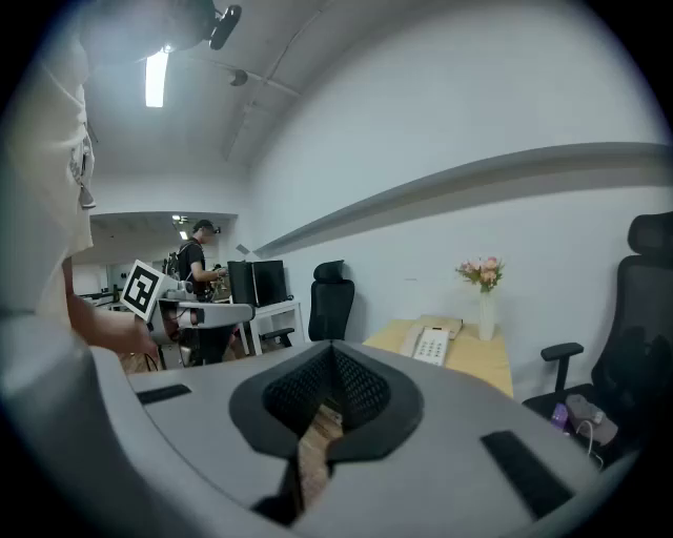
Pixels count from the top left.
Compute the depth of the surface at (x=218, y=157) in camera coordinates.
Looking through the camera, the surface at (x=218, y=157) is about 216 cm away.
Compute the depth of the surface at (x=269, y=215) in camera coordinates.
Looking through the camera, the surface at (x=269, y=215) is about 189 cm away.
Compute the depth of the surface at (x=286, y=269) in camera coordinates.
Looking through the camera, the surface at (x=286, y=269) is about 197 cm away.
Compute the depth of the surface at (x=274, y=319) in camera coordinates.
Looking through the camera, the surface at (x=274, y=319) is about 229 cm away.
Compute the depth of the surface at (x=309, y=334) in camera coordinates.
Looking through the camera, the surface at (x=309, y=334) is about 131 cm away.
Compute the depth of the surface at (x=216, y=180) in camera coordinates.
Looking through the camera, the surface at (x=216, y=180) is about 216 cm away.
